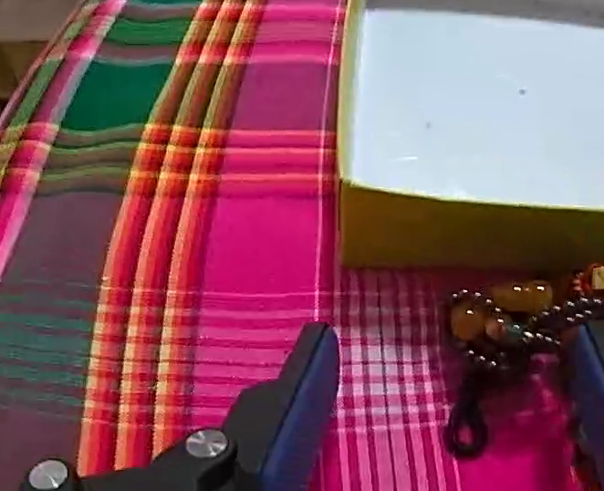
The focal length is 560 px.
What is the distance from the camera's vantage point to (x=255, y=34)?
0.727 ft

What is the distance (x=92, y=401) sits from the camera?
0.140 meters

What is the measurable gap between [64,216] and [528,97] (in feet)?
0.558

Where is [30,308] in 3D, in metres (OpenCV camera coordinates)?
(-0.083, 0.020, 0.154)

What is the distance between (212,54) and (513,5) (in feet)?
0.450

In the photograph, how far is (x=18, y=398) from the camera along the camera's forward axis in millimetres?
139

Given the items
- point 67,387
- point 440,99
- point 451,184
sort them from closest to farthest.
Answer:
point 67,387, point 451,184, point 440,99

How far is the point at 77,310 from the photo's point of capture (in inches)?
6.05

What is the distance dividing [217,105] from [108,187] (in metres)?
0.050

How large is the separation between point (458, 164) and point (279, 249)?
0.211 ft

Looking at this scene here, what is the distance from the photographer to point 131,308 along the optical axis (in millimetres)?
154

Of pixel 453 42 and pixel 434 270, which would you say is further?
pixel 453 42

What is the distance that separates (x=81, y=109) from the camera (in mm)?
198

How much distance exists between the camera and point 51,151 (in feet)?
0.613

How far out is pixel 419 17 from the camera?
22.3cm

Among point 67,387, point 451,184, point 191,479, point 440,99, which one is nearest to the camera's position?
point 191,479

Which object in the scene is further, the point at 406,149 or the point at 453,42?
the point at 453,42

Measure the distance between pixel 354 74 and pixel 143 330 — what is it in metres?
0.112

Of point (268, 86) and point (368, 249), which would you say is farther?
point (268, 86)

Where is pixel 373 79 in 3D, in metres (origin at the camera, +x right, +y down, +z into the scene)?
(0.025, -0.061, 0.201)

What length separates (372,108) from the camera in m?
0.192

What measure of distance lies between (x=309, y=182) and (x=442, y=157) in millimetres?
44

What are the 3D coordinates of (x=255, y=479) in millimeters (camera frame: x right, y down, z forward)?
(-8, 34, 77)
